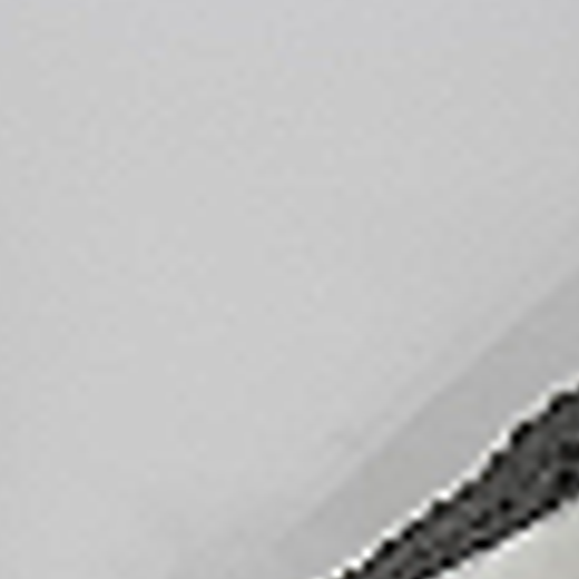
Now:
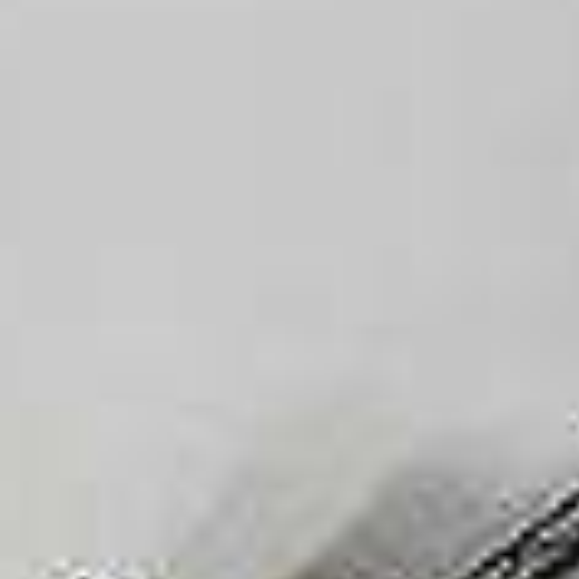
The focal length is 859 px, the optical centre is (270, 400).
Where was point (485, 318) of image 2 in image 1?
out of view
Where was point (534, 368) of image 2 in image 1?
out of view
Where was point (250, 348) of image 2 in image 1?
out of view
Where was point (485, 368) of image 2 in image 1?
out of view
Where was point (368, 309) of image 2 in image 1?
out of view
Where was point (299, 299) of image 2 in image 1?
out of view
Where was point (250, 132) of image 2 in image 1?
out of view
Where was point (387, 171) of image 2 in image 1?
out of view
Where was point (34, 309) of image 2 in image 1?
out of view
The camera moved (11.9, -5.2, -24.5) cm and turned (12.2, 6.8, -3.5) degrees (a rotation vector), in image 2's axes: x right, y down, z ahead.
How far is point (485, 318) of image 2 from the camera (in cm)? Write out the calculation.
Same point in image 1: out of view, so can't triangulate
Depth by eye ≈ 39.1 cm
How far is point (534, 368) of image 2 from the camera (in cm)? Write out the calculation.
Same point in image 1: out of view, so can't triangulate
Depth by eye ≈ 40.2 cm
